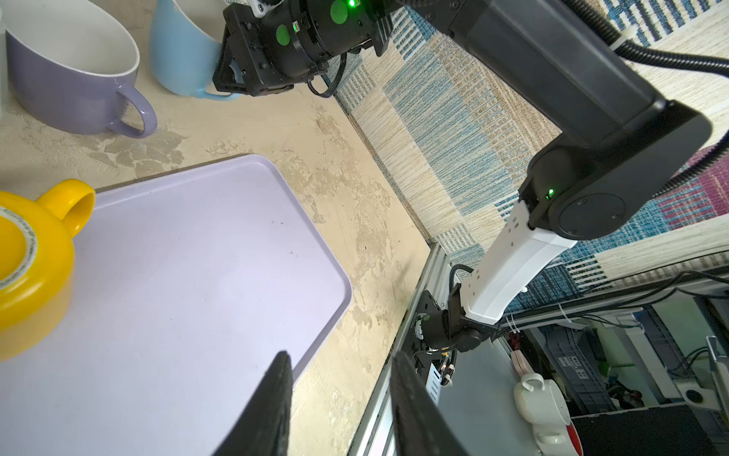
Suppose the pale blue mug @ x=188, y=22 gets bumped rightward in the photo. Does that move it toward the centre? Yes.
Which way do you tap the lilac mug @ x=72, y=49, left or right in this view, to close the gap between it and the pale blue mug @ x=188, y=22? Right.
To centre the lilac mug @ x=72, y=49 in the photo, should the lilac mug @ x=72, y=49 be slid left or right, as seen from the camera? Right.
